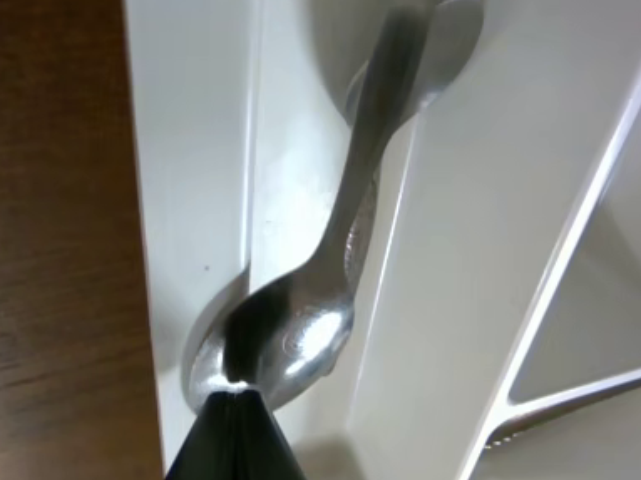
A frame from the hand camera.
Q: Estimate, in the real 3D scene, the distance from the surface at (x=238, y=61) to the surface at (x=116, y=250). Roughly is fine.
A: About 8 cm.
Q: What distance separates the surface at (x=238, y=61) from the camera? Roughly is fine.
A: About 7 cm.
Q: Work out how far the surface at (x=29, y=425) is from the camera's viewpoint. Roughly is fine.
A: About 16 cm.
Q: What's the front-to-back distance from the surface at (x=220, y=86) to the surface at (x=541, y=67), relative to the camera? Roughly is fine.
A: About 5 cm.
